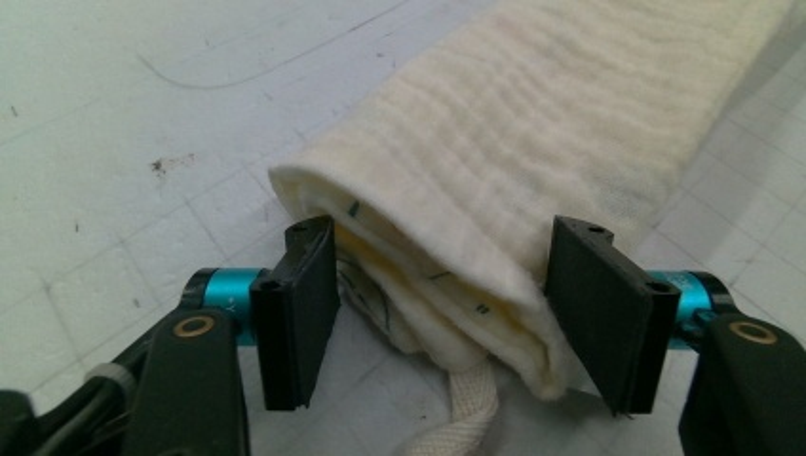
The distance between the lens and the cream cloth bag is four inches.
